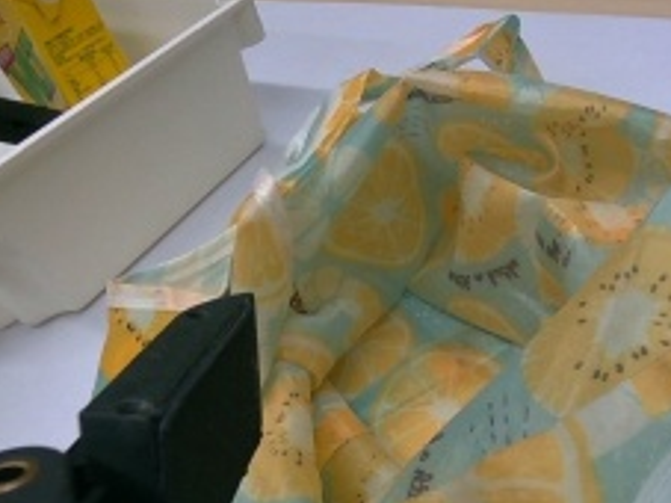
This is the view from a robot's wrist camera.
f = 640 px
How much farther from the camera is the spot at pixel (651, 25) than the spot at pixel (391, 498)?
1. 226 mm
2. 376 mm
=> 1
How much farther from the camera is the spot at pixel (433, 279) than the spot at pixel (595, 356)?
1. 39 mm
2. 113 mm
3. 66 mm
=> 2
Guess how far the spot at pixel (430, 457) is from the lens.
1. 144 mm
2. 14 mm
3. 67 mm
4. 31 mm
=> 1
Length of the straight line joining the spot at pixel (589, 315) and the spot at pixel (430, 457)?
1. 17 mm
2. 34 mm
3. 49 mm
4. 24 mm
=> 3
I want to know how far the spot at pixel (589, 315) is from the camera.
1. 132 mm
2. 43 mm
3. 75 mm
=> 1
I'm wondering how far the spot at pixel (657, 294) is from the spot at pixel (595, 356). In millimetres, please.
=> 18 mm
